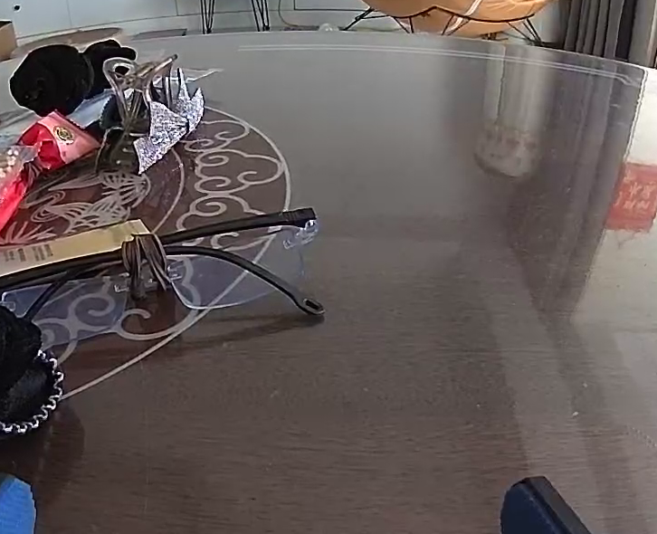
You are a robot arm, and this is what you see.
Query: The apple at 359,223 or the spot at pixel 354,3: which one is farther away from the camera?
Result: Apple not visible
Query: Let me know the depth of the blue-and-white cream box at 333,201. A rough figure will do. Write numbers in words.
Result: Blue-and-white cream box not found
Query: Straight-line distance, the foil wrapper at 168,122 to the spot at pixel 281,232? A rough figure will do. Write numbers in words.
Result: One hundred eleven millimetres
